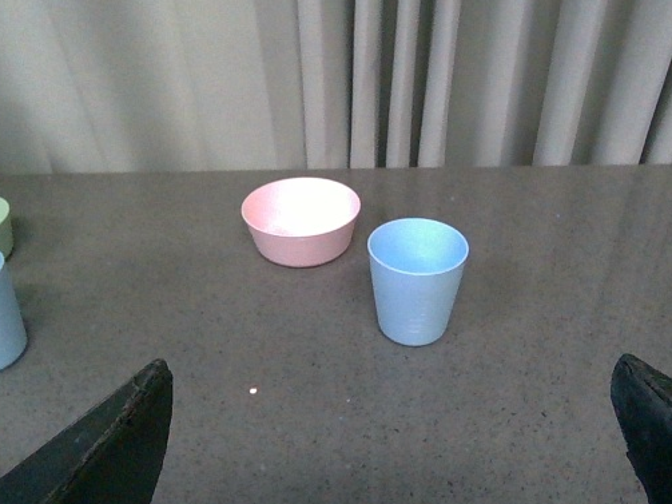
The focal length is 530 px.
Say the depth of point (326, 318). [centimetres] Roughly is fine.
46 centimetres

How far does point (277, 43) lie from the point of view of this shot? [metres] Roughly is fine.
0.62 metres

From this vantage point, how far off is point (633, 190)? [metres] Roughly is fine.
0.65 metres

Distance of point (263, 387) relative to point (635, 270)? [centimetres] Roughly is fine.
37 centimetres

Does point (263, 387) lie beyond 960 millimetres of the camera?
no

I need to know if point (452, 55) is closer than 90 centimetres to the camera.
yes

